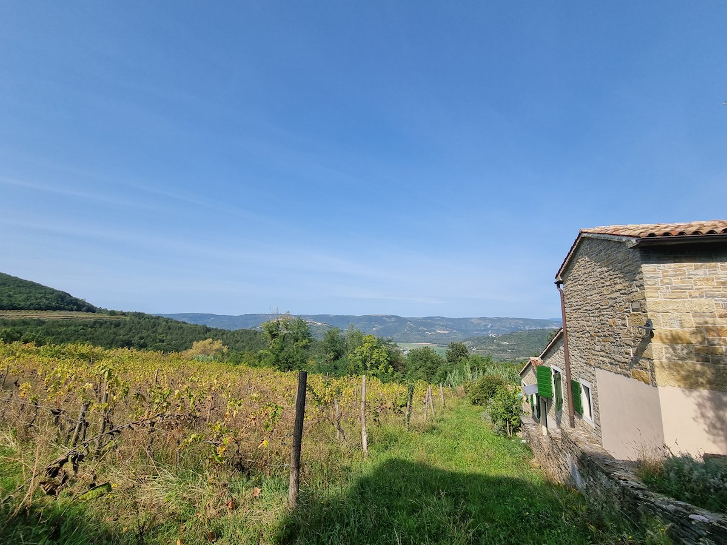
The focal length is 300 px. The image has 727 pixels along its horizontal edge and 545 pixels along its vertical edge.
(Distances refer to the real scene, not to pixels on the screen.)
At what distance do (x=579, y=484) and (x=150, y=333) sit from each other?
5196cm

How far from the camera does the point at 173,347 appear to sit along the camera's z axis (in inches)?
1662

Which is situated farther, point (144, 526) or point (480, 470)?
point (480, 470)

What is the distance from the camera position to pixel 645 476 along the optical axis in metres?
4.80

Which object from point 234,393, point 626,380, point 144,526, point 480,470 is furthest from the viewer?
point 234,393

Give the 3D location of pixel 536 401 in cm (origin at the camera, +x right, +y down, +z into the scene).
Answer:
(835, 628, 1469)

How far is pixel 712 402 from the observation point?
17.0 ft

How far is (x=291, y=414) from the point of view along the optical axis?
7.78m

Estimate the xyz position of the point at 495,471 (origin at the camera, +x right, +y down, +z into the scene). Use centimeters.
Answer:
(335, 507, 771)

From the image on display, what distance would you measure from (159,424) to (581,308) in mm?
10898

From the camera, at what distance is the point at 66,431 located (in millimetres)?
5108

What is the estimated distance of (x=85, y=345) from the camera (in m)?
19.3

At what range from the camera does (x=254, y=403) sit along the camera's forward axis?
7.72 metres

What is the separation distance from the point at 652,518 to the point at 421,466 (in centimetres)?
435

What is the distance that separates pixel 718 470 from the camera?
4068 mm

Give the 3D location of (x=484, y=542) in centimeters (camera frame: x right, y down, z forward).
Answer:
(166, 373, 418)

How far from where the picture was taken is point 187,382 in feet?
29.4

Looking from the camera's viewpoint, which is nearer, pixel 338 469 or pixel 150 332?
pixel 338 469

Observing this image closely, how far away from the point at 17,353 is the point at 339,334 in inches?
1179

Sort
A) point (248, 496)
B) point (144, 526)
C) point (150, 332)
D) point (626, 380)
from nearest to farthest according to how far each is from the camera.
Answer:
point (144, 526), point (248, 496), point (626, 380), point (150, 332)

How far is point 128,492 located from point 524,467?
31.3 feet

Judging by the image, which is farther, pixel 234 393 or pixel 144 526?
pixel 234 393

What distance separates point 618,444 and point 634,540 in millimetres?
4166
